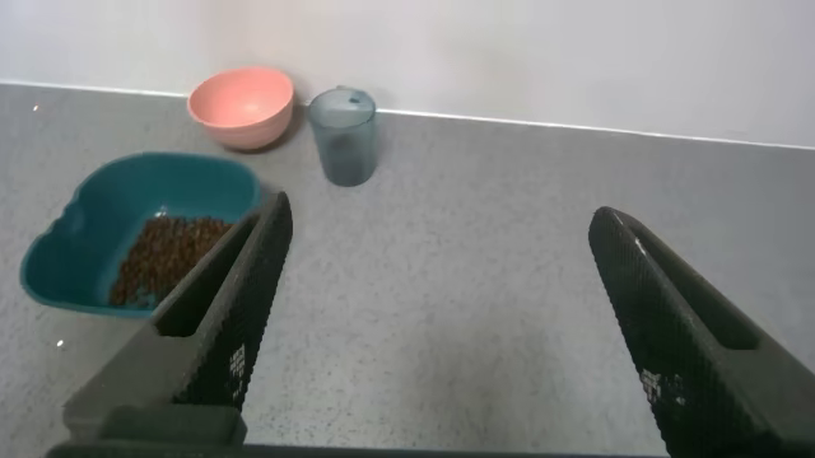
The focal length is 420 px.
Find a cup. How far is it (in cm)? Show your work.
Position in the image: (344, 107)
Opposite edges: (341, 87), (343, 186)
Span in the image = √((343 - 341)² + (186 - 87)²) = 99 px
Physical span ≈ 13.2 cm
Distance = focal length · physical span / span in the image = 420 · 13.2 / 99 = 56.0 cm
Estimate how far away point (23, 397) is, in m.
0.39
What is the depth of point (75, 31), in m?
0.64
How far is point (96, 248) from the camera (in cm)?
47.3
